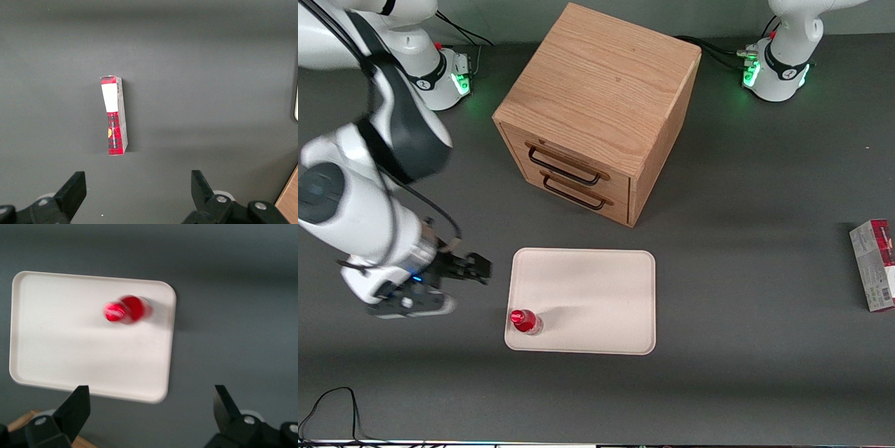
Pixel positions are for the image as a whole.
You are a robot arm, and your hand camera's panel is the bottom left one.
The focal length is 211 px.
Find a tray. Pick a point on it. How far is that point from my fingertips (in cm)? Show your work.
Where the fingertips would meet: at (149, 389), depth ≈ 15.5 cm
Tray: at (67, 344), depth ≈ 48.9 cm
Forward = object depth - fingertip depth = 48.9 - 15.5 = 33.4 cm
Right of the fingertips ≈ -21.2 cm
Down from the fingertips ≈ 1.0 cm
Straight-line distance = sqrt(forward^2 + right^2 + down^2) = sqrt(33.4^2 + (-21.2)^2 + 1.0^2) = 39.6 cm
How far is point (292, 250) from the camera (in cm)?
44.1
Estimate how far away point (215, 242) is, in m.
0.452
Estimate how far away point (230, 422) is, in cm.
10.0
